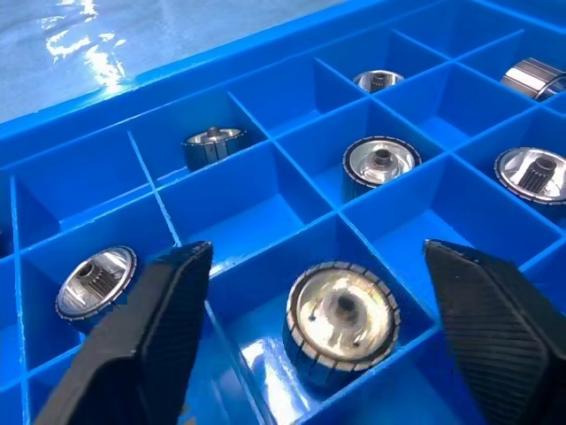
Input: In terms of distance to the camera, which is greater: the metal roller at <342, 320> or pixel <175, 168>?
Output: pixel <175, 168>
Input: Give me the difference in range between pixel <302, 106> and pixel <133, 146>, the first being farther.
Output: approx. 0.048 m
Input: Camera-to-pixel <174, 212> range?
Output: approx. 0.158 m
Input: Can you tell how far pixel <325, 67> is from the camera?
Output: approx. 0.200 m
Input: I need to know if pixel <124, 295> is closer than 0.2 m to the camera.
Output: yes
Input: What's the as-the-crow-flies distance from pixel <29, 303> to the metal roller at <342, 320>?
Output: approx. 0.112 m
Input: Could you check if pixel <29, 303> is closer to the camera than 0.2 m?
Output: yes
